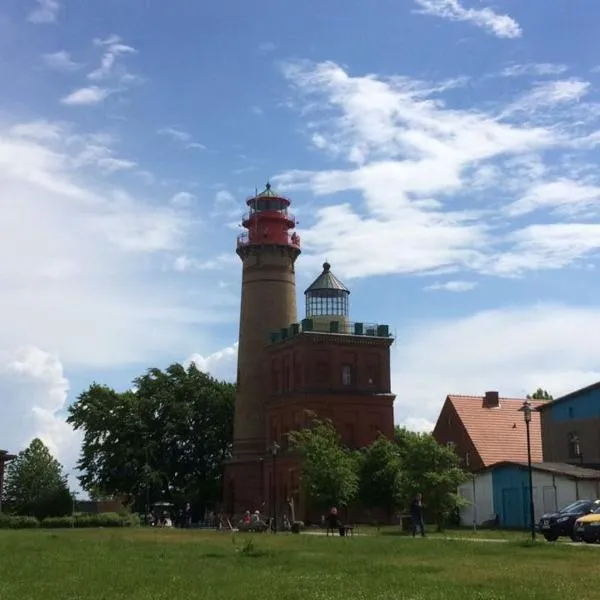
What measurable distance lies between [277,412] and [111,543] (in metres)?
34.3

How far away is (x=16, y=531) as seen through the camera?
48.9 m

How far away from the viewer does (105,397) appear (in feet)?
241

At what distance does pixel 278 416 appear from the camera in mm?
66500

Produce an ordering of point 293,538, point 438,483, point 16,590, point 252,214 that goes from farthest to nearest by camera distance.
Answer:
point 252,214 → point 438,483 → point 293,538 → point 16,590

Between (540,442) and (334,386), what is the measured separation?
1478 cm

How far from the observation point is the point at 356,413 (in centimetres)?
6525

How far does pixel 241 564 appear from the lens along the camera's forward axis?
894 inches

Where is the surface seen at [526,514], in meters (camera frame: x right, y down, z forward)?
(11.97, 11.34, 48.19)

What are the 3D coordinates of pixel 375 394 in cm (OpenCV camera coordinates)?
(548, 685, 6612)

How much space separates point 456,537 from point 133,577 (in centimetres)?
2047

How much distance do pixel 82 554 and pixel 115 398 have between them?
47615mm

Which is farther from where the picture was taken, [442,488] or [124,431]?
[124,431]

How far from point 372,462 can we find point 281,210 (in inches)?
887

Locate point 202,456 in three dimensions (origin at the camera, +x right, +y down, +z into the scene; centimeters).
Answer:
(-800, 1284, 7481)

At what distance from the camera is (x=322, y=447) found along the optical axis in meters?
55.4

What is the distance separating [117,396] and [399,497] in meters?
32.0

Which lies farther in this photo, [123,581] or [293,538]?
[293,538]

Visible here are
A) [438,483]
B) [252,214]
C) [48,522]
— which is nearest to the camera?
[438,483]

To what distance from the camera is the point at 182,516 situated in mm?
72500

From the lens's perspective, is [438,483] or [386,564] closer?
[386,564]

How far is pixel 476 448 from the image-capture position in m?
60.5

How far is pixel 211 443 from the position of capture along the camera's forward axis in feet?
245
